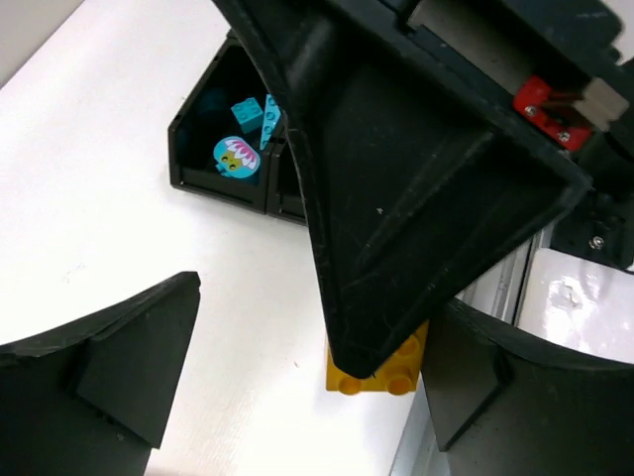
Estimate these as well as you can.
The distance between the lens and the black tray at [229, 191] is 41.3 centimetres.
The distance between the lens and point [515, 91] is 8.5 centimetres.
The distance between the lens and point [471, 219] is 9.7 centimetres.
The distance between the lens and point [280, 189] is 39.2 centimetres.
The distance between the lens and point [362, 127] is 9.0 centimetres.
